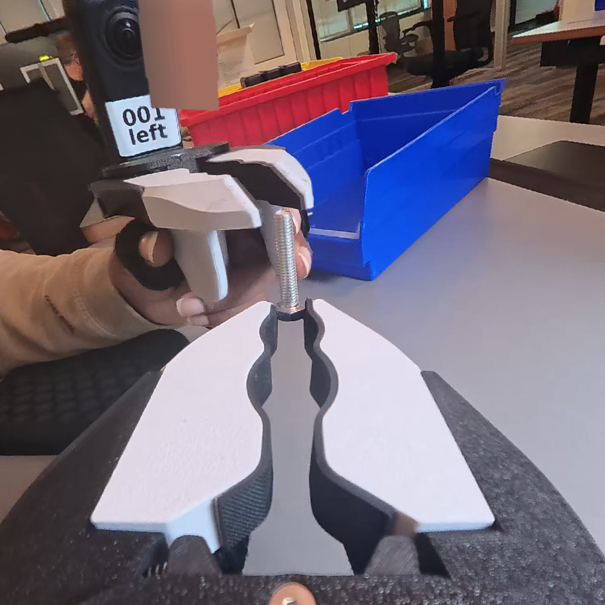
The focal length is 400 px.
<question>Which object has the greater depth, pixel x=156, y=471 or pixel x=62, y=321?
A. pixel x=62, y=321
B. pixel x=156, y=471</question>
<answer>A. pixel x=62, y=321</answer>
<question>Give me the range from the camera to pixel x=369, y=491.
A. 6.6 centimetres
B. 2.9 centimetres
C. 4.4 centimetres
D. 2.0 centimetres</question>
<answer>A. 6.6 centimetres</answer>
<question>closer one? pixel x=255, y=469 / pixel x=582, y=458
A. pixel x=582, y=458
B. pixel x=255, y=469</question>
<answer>B. pixel x=255, y=469</answer>
